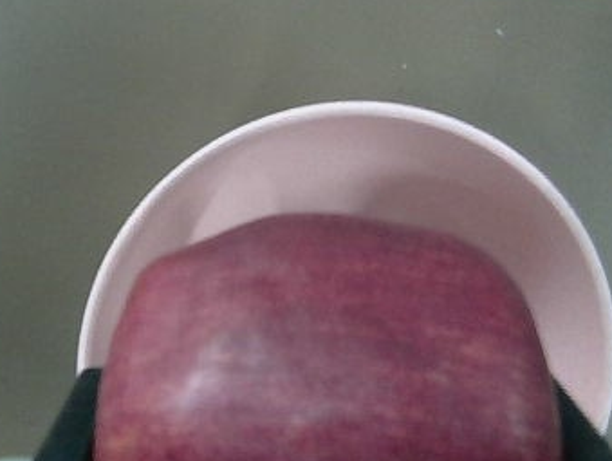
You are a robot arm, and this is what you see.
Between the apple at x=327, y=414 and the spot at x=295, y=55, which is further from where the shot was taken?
the spot at x=295, y=55
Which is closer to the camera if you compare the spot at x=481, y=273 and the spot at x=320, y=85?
the spot at x=481, y=273
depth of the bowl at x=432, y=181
20.7 centimeters
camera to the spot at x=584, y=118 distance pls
24.3 centimeters
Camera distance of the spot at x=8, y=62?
21.9 centimeters
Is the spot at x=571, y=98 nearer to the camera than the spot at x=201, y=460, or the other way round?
the spot at x=201, y=460
